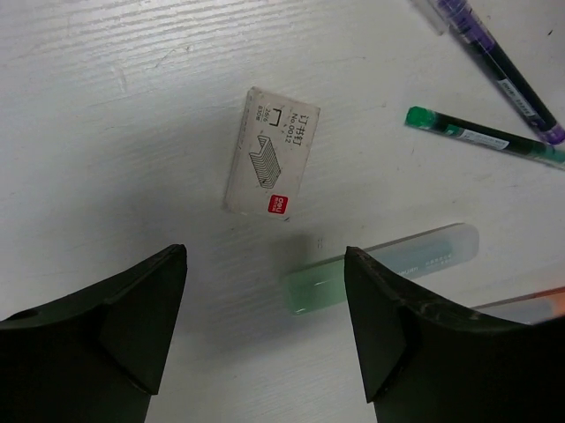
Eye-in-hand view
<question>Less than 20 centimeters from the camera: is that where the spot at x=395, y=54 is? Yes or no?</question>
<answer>yes</answer>
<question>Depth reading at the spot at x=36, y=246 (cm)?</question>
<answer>15.9</answer>
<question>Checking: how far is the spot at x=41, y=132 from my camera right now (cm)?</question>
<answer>14.3</answer>
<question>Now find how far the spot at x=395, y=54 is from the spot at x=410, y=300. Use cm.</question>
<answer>12.7</answer>
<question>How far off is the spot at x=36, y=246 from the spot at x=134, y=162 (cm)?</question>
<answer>6.1</answer>
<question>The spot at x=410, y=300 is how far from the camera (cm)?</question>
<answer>8.7</answer>
